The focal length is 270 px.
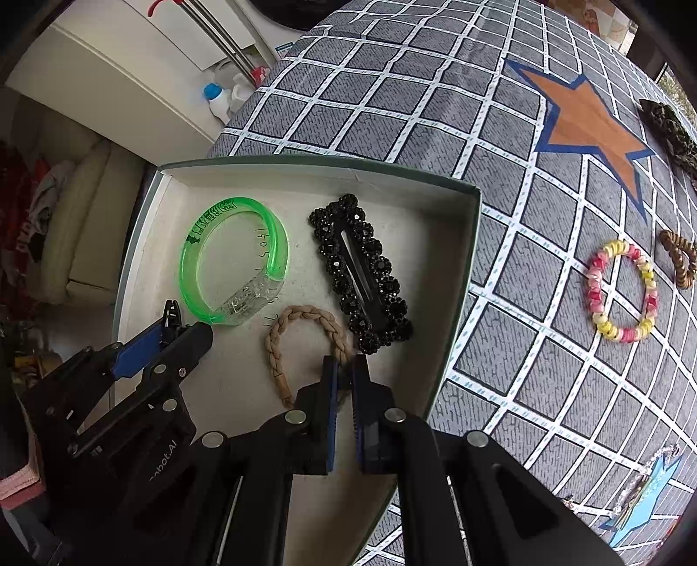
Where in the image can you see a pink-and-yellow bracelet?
[621, 292]

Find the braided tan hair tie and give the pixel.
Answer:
(305,331)

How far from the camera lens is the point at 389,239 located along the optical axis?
13.2 centimetres

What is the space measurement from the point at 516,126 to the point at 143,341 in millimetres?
273

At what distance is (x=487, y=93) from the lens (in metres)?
0.12

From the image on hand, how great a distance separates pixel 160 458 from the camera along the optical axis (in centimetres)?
6.4

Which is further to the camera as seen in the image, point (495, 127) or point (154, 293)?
point (154, 293)

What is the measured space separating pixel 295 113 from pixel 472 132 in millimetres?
127

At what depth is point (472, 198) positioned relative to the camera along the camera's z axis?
0.10m

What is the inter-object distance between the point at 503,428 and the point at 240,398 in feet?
0.50

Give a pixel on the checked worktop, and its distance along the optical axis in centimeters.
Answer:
[501, 283], 11.9 centimeters

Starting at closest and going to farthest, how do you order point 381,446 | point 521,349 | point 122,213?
1. point 381,446
2. point 521,349
3. point 122,213

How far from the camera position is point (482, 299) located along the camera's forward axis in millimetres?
121

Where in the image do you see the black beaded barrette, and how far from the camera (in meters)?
[362, 274], 0.127 meters

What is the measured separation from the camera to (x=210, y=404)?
152 mm

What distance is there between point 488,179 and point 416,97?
0.08 m

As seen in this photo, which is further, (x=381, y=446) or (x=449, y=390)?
(x=449, y=390)

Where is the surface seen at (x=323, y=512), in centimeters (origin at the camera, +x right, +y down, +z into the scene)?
(-1.1, 13.4, 12.7)

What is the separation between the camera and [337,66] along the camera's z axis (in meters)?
0.16

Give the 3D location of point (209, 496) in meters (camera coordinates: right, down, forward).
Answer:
(-0.031, 0.047, 0.044)

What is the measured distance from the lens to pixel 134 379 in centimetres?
16.8
